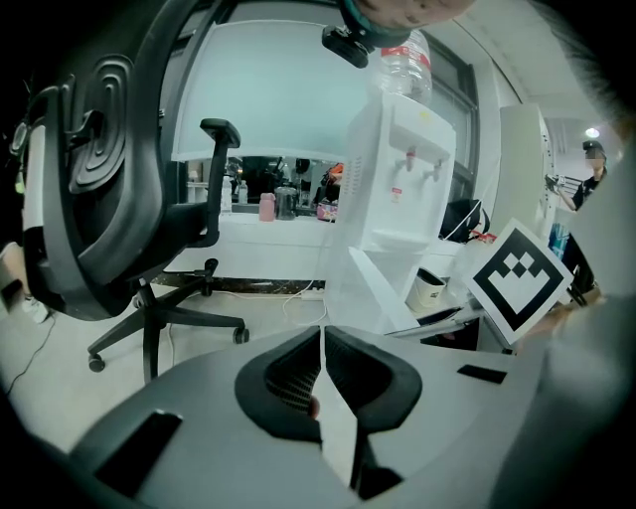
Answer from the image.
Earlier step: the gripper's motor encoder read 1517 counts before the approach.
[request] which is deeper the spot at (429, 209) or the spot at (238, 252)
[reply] It's the spot at (238, 252).
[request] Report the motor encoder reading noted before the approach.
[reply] 1517 counts
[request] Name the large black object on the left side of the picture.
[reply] It is a black office chair on a wheeled base.
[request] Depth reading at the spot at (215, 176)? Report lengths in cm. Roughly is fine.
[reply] It's about 32 cm away.
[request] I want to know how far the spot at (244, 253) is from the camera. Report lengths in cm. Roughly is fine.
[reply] About 67 cm from the camera.
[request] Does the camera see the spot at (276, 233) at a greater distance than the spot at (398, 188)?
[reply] Yes.
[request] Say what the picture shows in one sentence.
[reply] A fisheye view of an indoor room with office furniture, a windowsill holding bottles, a drinking-water machine and a few people partly in view.
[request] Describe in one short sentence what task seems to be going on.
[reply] The task isn't clear, as the gripper doesn't plainly hold anything and is just facing a room.
